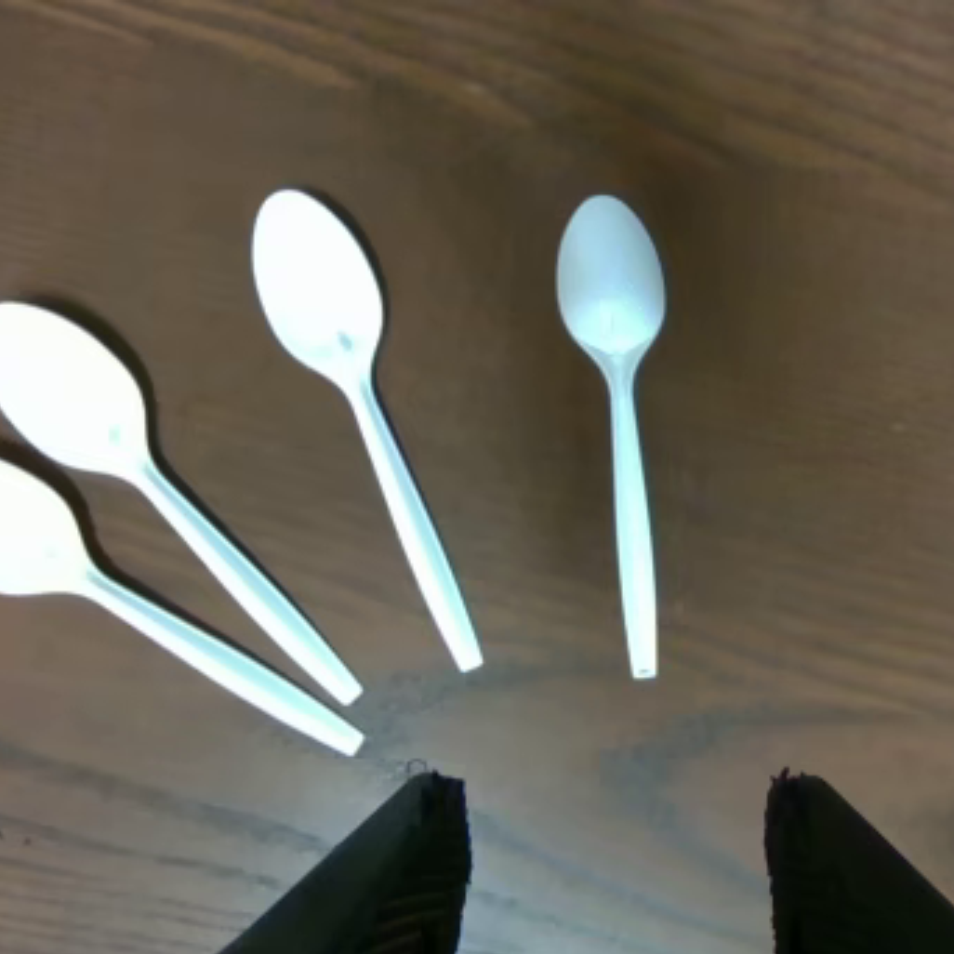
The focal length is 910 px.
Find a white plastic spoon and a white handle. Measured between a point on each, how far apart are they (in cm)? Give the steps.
White plastic spoon: at (62, 386), depth ≈ 29.4 cm
White handle: at (218, 659), depth ≈ 29.3 cm
Difference in the image plane ≈ 10.3 cm
Depth difference = 29.4 − 29.3 = 0.1 cm
Distance = √(difference in the image plane² + depth difference²) = √(10.3² + 0.1²) = 10.3 cm
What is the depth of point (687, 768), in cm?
30.4
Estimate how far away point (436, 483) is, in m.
0.307
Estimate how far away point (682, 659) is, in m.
0.308
